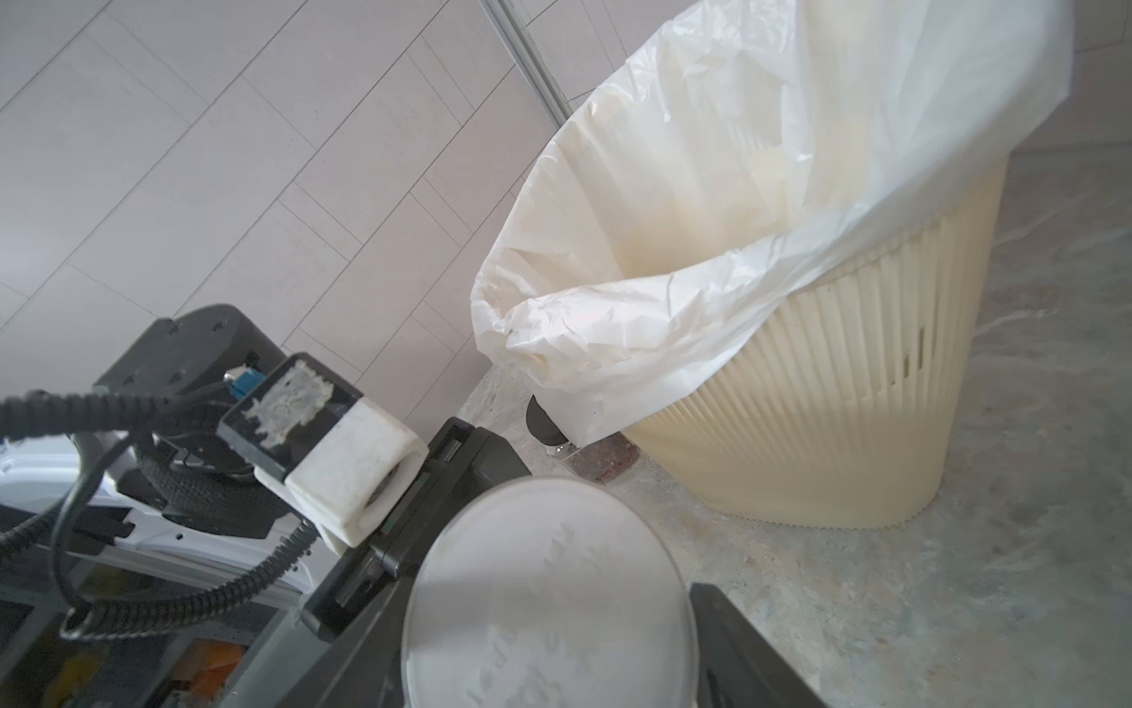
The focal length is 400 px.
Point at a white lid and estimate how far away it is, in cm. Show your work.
Pixel: (548, 615)
Edge pixels: (412, 592), (686, 592)
Size in the image = 686 − 412 = 274 px
Physical size ≈ 5.9 cm
Depth = focal length × physical size / size in the image = 400 × 5.9 / 274 = 8.6 cm
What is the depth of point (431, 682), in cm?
7.7
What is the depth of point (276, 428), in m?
0.121
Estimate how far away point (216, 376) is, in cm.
17.0
